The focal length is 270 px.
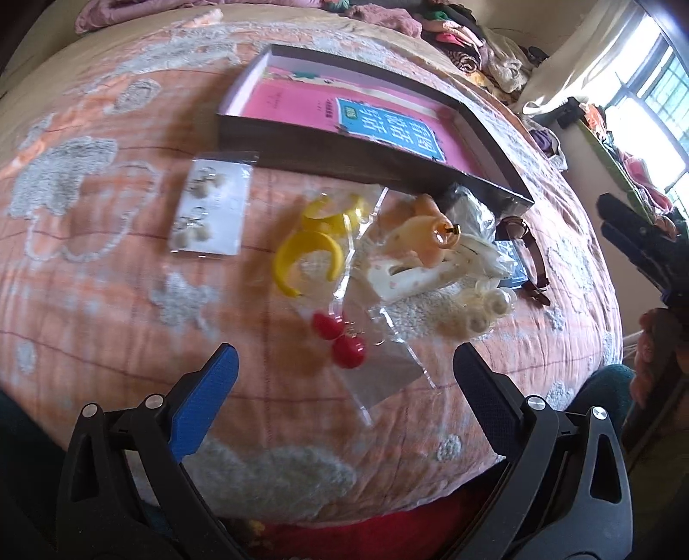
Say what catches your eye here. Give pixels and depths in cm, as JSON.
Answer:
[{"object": "pearl earring card", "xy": [211, 209], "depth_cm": 13.2}, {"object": "shallow dark box", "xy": [366, 161], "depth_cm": 17.5}, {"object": "peach clip", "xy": [424, 234], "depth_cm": 14.6}]

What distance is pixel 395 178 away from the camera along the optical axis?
0.626ft

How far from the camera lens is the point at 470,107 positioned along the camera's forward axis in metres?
0.466

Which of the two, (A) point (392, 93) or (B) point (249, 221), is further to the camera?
(A) point (392, 93)

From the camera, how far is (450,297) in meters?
0.178

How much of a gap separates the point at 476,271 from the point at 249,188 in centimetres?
15.4

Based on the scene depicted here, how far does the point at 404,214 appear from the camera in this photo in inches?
7.69

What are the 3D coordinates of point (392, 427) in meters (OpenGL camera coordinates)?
(0.027, -0.084, -0.127)

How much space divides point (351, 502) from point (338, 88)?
0.401 m

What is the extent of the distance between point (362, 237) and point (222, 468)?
0.519 feet

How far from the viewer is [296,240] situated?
13.7 centimetres

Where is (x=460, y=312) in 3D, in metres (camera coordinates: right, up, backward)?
(0.081, -0.026, -0.172)

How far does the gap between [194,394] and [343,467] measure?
0.301 feet

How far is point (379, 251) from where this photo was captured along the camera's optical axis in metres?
0.150

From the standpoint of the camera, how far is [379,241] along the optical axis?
0.176 meters

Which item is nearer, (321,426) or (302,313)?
(321,426)

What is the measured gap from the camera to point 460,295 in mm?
177

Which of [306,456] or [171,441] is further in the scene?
[306,456]
